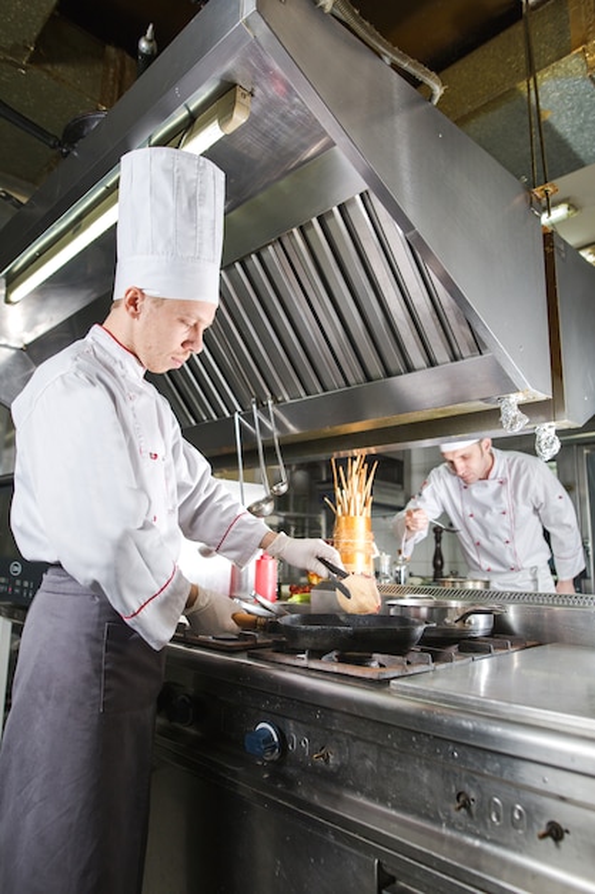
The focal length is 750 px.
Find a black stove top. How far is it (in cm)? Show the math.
Pixel: (397, 661)
Edges: (257, 656), (537, 644)
Apparent size = √((537 − 257)² + (656 − 644)²) = 280 px
Physical size ≈ 48.4 cm
Depth = focal length × physical size ÷ apparent size = 750 × 48.4 ÷ 280 = 129.6 cm
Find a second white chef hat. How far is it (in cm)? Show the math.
Pixel: (170, 224)
Edges: (164, 146), (173, 297)
Apparent size = √((173 − 164)² + (297 − 146)²) = 151 px
Physical size ≈ 30.5 cm
Depth = focal length × physical size ÷ apparent size = 750 × 30.5 ÷ 151 = 151.5 cm
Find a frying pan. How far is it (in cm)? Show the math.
Pixel: (351, 631)
Edges: (280, 629), (420, 634)
Apparent size = √((420 − 280)² + (634 − 629)²) = 140 px
Physical size ≈ 25.1 cm
Depth = focal length × physical size ÷ apparent size = 750 × 25.1 ÷ 140 = 134.5 cm
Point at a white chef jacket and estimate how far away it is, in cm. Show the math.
Pixel: (117, 486)
Edges: (52, 357), (180, 611)
Apparent size = √((180 − 52)² + (611 − 357)²) = 284 px
Physical size ≈ 51.0 cm
Depth = focal length × physical size ÷ apparent size = 750 × 51.0 ÷ 284 = 134.7 cm
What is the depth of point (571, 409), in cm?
170.2
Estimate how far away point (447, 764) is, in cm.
105.3
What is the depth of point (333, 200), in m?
1.689
